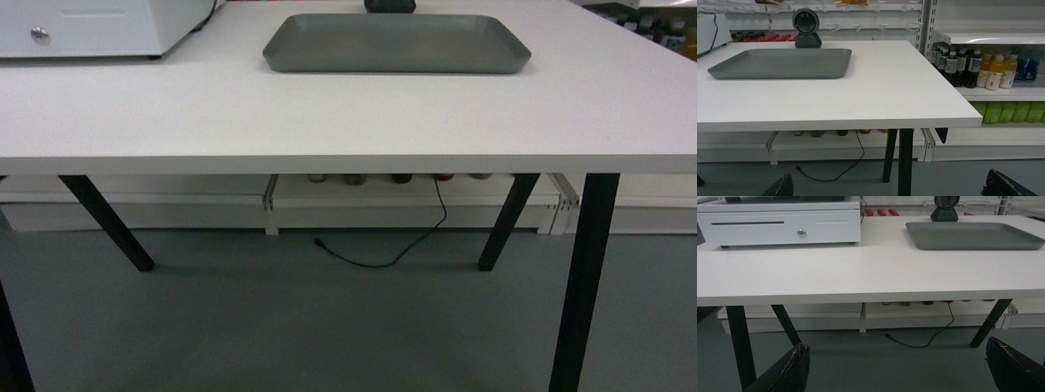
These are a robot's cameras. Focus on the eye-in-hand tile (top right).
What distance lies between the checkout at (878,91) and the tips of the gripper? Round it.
0.43 m
